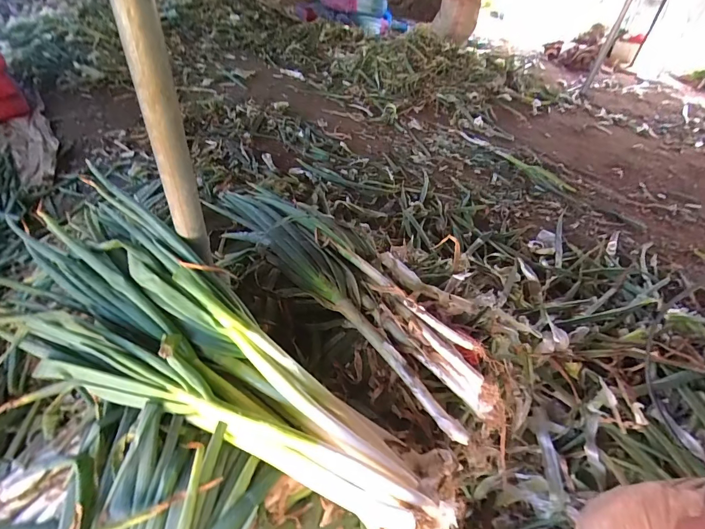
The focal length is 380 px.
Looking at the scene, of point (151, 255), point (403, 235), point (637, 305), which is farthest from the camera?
point (403, 235)

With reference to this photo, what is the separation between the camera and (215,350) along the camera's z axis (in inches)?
28.63

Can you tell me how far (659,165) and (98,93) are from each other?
298.5cm

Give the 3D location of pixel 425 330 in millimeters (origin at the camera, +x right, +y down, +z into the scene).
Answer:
(158, 142, 824)

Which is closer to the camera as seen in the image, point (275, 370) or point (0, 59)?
point (275, 370)

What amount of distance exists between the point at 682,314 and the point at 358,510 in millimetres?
1284

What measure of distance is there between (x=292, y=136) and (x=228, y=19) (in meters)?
0.854

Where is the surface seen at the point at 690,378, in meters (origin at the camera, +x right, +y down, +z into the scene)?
(0.920, 0.310, 1.034)

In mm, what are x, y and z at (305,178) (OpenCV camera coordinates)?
(-224, -407, 1806)

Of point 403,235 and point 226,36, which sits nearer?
point 403,235

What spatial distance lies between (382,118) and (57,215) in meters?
1.590

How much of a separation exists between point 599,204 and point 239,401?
1.819 m

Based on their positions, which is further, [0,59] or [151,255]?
[0,59]

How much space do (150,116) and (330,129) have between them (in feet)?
4.859

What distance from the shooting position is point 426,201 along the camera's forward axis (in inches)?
69.86

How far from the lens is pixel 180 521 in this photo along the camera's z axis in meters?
0.586

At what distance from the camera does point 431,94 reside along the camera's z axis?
208.4 centimetres

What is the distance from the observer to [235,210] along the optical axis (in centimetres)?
119.6

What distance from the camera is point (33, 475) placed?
2.269ft

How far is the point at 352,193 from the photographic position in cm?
178.0

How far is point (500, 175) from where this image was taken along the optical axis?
74.12 inches

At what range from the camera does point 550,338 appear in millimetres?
1192

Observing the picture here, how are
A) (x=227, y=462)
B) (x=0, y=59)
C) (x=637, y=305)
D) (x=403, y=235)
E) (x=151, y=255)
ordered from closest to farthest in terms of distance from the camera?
1. (x=227, y=462)
2. (x=151, y=255)
3. (x=637, y=305)
4. (x=403, y=235)
5. (x=0, y=59)
